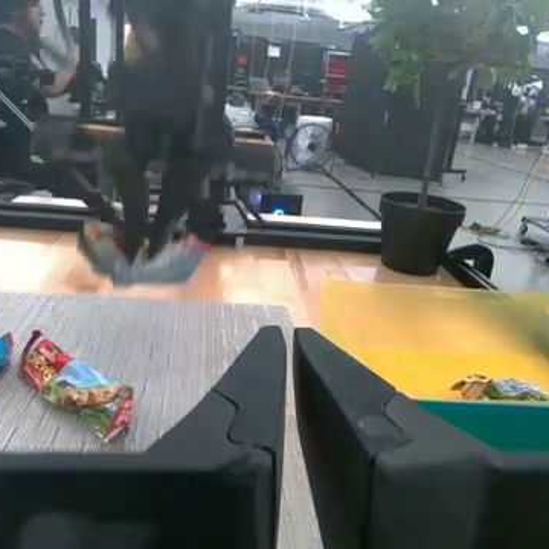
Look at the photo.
(1) you're the gripper. is the yellow tray seen at x=476, y=354 less than 80cm from your fingertips?
Solution: yes
